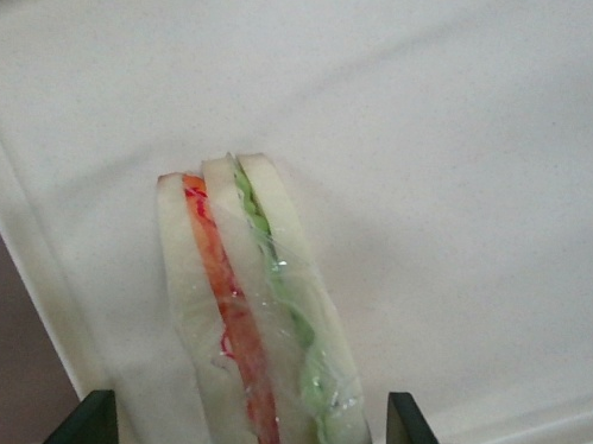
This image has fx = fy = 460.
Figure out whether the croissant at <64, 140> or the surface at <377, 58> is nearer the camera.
I'd need a view that shows the croissant, and this one doesn't.
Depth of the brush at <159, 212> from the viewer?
I can't tell, because I don't see any brush.
Is the surface at <82, 341> at less than 8 cm from the camera?
Nope
Point to the sandwich, then give the depth in centimeters.
<262, 354>, 14.1 cm
Depth estimate for the surface at <69, 284>, please.
20.1 cm
